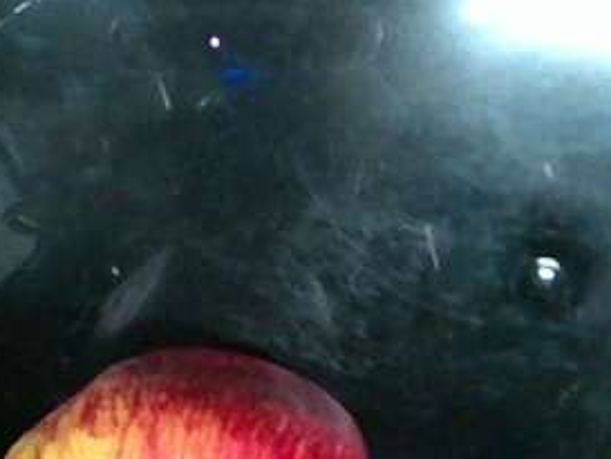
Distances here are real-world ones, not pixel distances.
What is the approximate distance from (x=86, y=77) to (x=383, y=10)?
0.196ft

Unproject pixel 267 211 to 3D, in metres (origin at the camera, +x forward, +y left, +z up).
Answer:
(0.176, 0.008, 0.004)

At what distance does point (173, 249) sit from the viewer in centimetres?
17.7

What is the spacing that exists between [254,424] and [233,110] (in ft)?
0.213

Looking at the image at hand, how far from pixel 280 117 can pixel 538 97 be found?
1.99 inches

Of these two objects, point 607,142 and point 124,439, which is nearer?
point 124,439

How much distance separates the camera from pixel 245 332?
7.14 inches

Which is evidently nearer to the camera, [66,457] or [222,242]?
[66,457]

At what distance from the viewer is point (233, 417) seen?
13.6 centimetres

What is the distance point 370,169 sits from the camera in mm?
176

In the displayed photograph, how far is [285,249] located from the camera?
178mm

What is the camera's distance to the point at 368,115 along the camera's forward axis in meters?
0.173

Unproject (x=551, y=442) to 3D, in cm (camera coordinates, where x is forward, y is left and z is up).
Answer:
(19.0, -5.2, -4.6)

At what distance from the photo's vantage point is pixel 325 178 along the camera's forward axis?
0.175 metres

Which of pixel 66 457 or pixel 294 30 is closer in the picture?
pixel 66 457

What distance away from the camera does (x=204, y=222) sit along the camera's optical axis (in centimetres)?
17.6

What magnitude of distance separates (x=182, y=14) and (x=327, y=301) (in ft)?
0.213

